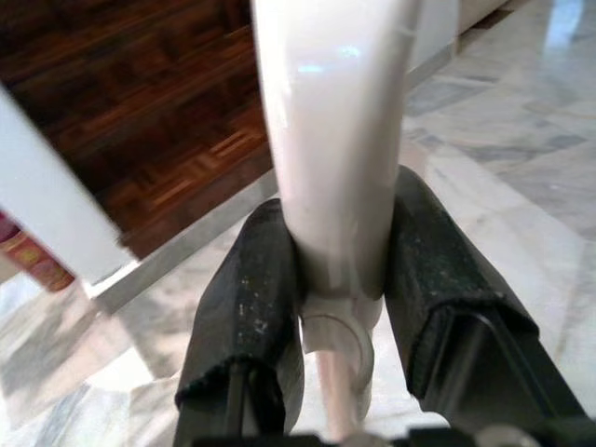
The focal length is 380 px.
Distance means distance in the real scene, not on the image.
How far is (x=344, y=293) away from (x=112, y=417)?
96.9 centimetres

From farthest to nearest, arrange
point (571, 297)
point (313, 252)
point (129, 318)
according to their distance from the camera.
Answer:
point (129, 318) > point (571, 297) > point (313, 252)

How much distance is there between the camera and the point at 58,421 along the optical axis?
2.819 feet

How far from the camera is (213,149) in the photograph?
3.792ft

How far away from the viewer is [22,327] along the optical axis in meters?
1.087

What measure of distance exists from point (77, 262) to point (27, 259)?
9.96 inches

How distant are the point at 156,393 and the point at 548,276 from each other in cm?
91.4

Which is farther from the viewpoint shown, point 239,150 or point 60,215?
point 239,150

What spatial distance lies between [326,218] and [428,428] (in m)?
0.051

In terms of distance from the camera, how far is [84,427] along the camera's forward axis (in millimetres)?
835

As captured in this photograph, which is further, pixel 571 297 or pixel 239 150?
pixel 239 150

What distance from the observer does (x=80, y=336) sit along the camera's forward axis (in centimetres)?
100.8

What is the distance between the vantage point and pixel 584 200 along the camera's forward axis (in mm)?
933

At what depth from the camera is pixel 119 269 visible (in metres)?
0.999

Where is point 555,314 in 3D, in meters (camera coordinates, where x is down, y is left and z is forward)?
(0.198, -0.538, 0.785)

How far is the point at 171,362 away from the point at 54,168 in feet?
1.681

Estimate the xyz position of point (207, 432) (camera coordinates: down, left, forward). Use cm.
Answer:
(4.3, 1.8, 7.6)

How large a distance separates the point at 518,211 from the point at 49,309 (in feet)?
4.367

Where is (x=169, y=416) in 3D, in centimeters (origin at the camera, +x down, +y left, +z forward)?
(42.4, 27.4, 80.8)

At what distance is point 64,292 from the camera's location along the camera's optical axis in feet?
3.750

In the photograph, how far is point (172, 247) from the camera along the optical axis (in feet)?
3.480

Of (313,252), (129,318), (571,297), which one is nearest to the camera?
(313,252)
